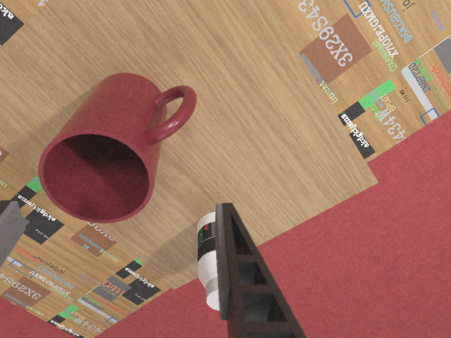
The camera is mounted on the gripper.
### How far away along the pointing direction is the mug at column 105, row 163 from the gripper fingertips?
13.3 centimeters

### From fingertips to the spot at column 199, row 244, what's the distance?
22.5 centimeters

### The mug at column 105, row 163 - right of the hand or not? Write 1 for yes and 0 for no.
0

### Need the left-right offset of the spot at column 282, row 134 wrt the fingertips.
11.4 centimeters right

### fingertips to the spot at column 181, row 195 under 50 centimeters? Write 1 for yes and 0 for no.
1

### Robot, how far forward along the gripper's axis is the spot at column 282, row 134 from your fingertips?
18.1 centimeters

